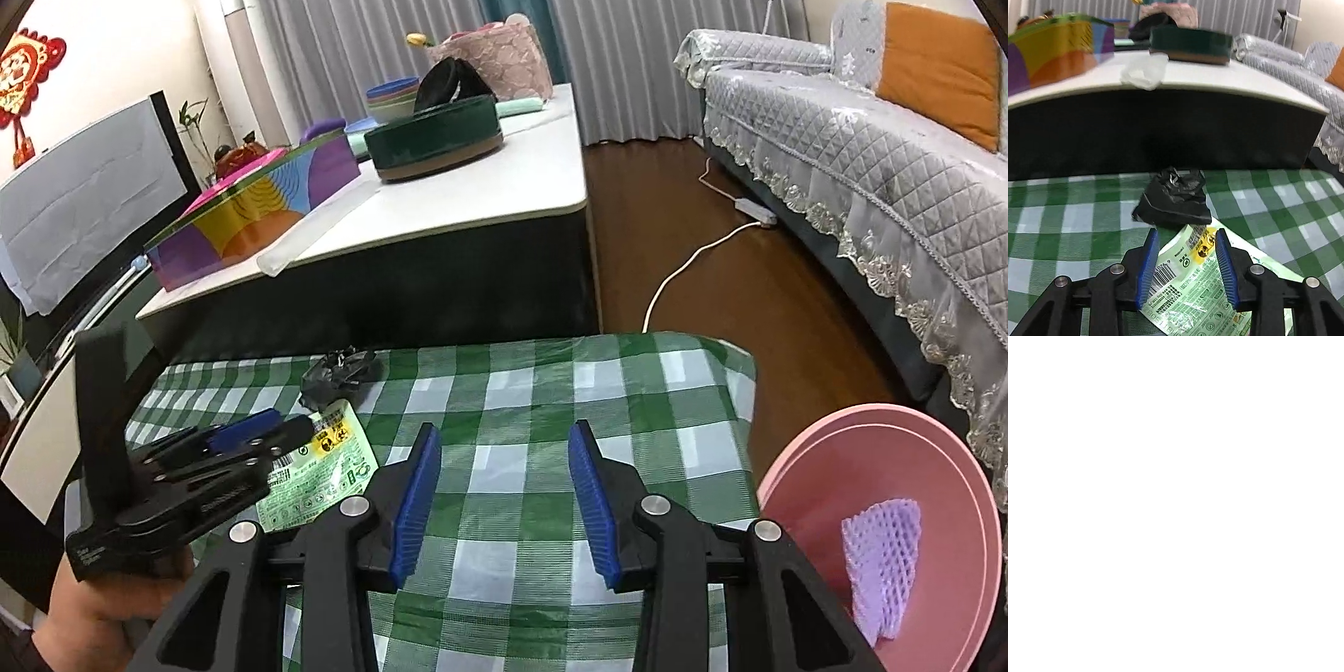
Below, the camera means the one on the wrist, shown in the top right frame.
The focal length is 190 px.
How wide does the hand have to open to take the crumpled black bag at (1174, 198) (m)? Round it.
I'd say 0.06 m.
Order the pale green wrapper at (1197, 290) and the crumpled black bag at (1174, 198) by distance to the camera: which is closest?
The pale green wrapper, it seems.
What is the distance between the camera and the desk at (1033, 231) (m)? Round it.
It's roughly 0.13 m from the lens.
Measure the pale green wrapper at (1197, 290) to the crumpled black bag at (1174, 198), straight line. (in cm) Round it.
Roughly 8 cm in a straight line.
